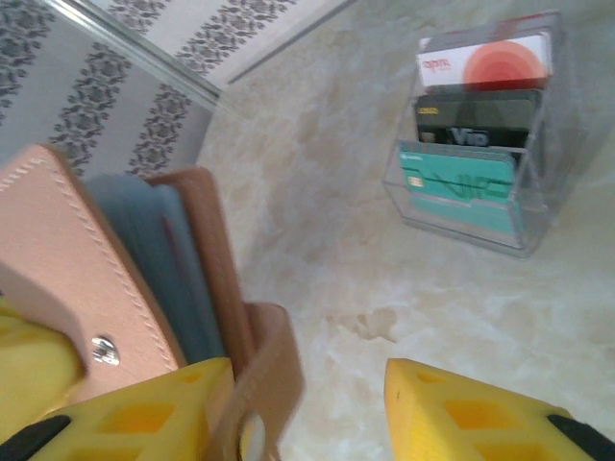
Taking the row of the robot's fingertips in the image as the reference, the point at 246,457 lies below it.
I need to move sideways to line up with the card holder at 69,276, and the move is 2.5 inches left.
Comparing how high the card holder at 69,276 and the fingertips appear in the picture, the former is higher.
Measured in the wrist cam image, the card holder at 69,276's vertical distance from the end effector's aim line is 0.8 inches up.
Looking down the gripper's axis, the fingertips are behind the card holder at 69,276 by 0.6 inches.
